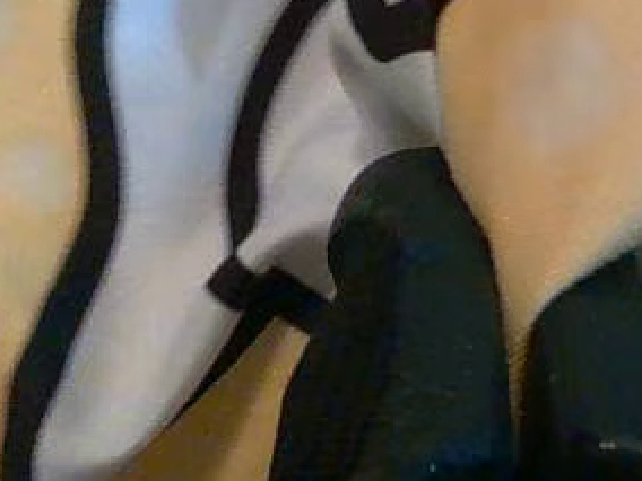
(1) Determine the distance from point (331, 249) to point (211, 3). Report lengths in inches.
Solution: About 3.3 inches
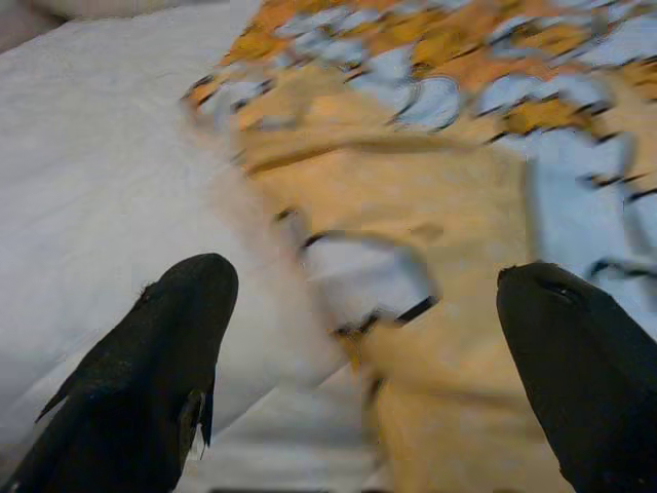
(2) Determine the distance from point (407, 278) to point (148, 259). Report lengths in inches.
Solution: About 10.2 inches
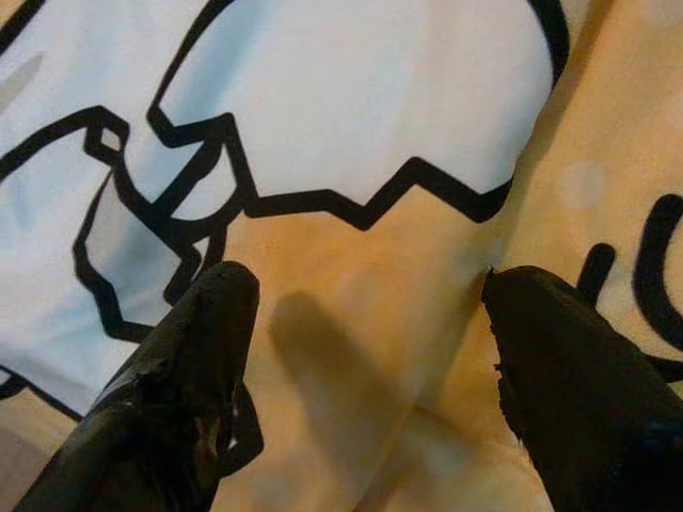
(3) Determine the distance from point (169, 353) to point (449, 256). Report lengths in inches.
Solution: About 2.6 inches
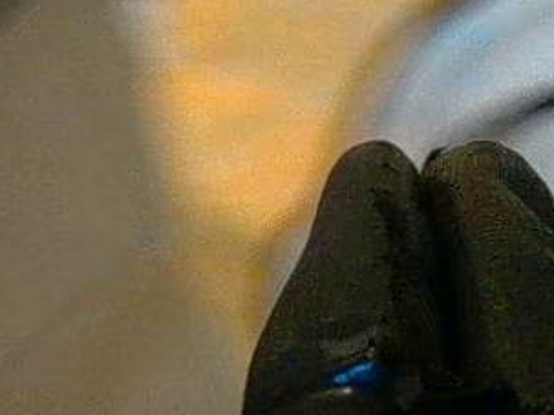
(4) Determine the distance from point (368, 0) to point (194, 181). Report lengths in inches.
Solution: About 2.8 inches
